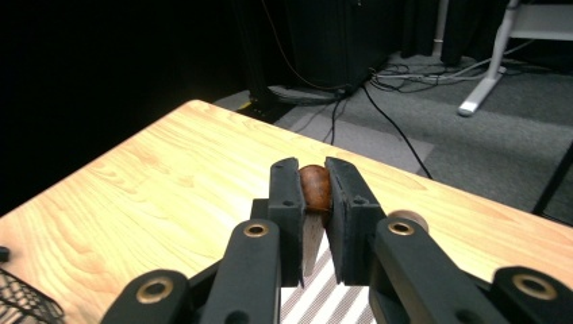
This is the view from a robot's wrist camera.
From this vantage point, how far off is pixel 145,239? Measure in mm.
398
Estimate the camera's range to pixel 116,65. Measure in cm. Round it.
133
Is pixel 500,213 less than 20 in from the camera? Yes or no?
yes
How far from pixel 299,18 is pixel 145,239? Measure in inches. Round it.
55
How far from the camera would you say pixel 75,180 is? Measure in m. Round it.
0.53
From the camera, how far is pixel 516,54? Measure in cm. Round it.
171
